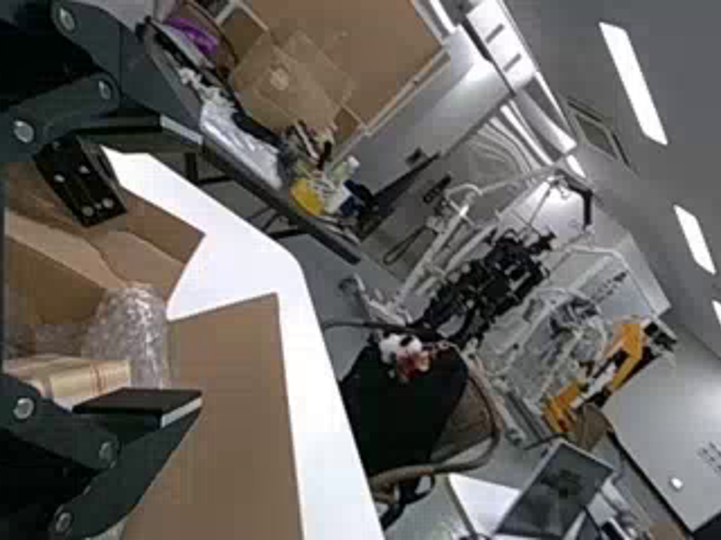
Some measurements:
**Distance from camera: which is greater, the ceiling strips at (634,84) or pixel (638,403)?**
My answer is pixel (638,403).

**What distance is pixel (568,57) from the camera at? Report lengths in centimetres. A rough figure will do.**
Pixel (568,57) sits about 446 centimetres away.

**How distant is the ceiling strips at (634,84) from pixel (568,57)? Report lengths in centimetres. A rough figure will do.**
They're about 107 centimetres apart.

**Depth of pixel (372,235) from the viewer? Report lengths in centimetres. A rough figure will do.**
Approximately 507 centimetres.

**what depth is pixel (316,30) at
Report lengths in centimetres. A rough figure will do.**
Roughly 326 centimetres from the viewpoint.

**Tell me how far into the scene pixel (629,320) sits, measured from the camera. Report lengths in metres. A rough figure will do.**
5.58 metres from the camera.

